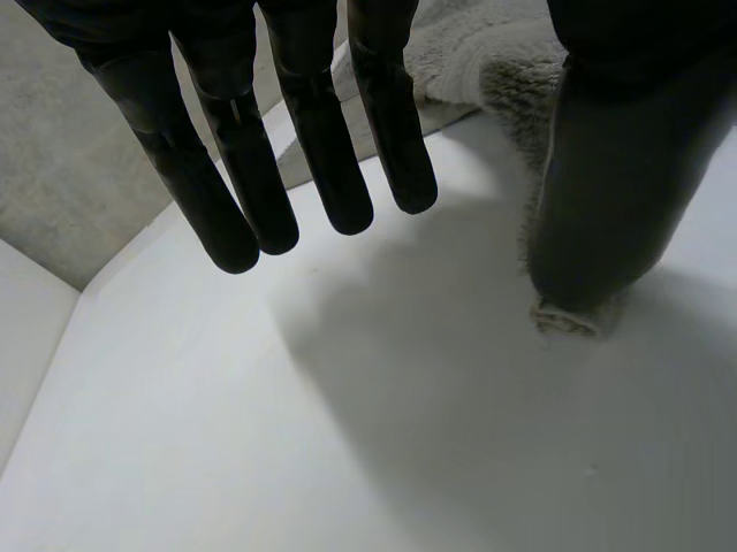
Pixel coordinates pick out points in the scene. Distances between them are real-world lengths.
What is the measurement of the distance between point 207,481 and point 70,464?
5.85 inches

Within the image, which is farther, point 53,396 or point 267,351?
point 53,396

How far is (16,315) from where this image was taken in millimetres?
492

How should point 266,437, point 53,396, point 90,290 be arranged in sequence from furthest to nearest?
1. point 90,290
2. point 53,396
3. point 266,437

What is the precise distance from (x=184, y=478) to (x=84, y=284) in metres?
0.594

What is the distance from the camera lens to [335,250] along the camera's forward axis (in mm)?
213

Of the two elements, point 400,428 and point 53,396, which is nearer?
point 400,428

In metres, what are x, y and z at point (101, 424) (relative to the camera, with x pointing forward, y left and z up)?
(0.261, 0.156, -0.085)

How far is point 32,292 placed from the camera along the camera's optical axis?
55.0 cm

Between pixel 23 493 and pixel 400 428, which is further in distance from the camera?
pixel 23 493

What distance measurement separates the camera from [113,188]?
0.623 meters

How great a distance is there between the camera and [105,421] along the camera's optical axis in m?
0.261

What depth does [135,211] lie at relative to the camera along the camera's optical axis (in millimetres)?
644

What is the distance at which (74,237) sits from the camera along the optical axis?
0.627 m

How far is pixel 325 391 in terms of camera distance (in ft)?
0.496

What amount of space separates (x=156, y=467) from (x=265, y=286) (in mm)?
96

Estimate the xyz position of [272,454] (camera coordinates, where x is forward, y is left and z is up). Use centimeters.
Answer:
(14.7, 3.2, -5.7)

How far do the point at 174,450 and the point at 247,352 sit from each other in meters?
0.050

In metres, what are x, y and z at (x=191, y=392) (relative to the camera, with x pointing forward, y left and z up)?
(0.212, 0.084, -0.053)

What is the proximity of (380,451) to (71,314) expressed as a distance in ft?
1.930

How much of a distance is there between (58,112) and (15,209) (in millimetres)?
142

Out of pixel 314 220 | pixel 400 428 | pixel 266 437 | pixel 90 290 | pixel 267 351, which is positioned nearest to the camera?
pixel 400 428

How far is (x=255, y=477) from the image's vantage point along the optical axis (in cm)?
14.5
